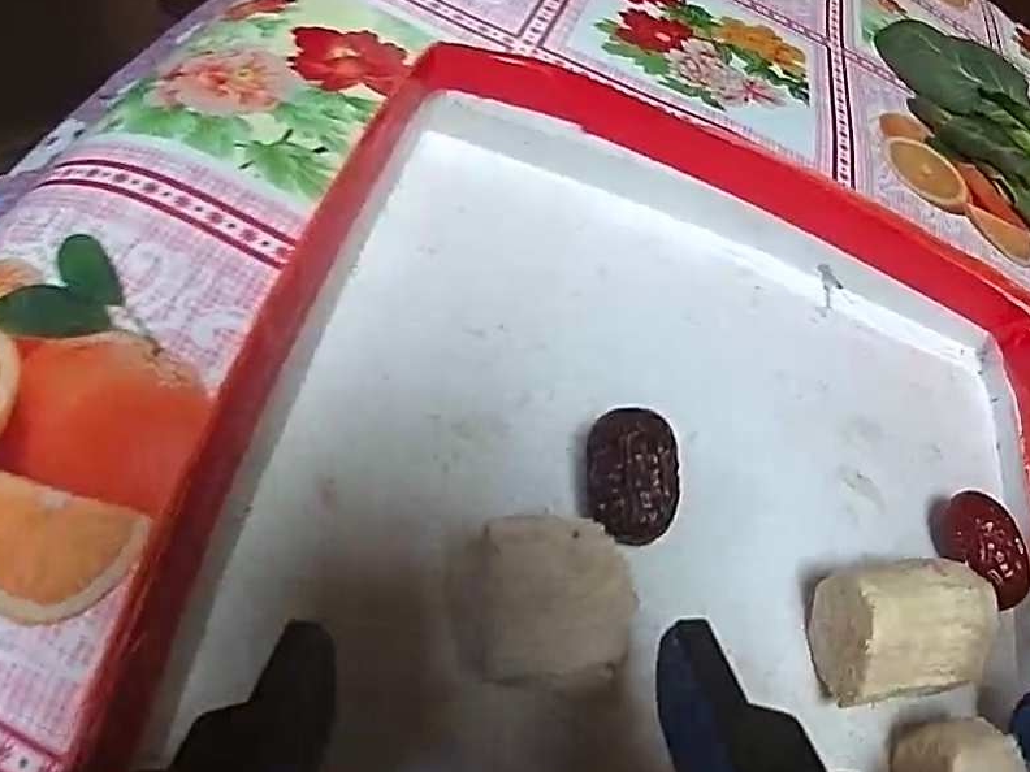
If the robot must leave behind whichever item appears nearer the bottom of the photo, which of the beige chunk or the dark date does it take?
the dark date
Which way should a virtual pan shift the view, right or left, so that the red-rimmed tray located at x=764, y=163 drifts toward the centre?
right
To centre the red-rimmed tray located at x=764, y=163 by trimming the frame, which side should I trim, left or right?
left
